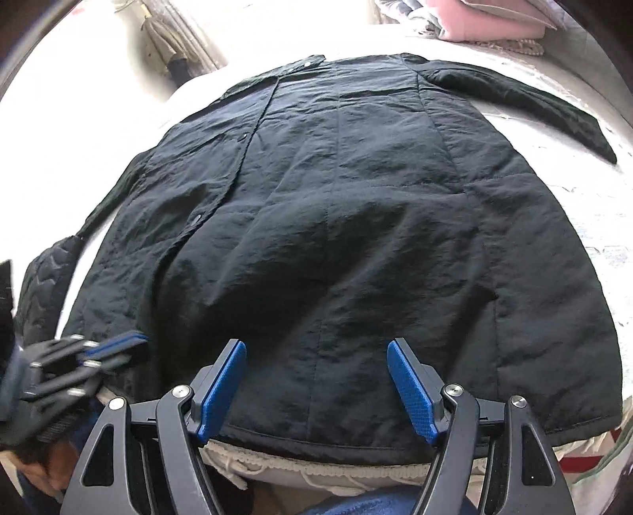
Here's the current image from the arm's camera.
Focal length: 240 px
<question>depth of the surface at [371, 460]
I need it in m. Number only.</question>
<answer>0.102</answer>
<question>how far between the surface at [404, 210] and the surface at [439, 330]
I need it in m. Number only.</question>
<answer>0.087</answer>
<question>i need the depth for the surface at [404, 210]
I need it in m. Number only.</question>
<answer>0.161</answer>
